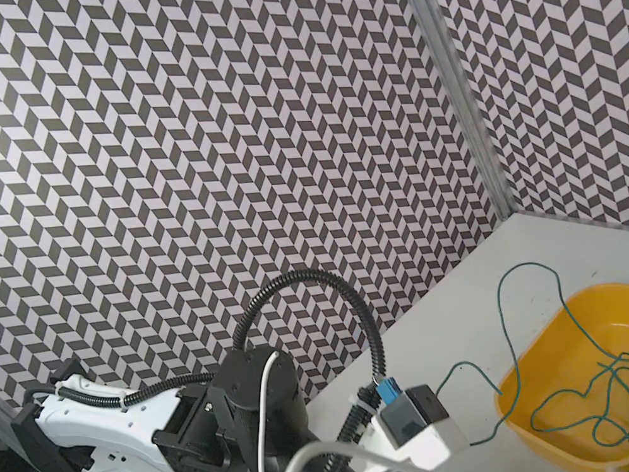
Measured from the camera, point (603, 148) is 766 mm away.
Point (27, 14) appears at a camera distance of 577 mm.
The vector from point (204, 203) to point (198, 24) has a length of 276 mm.
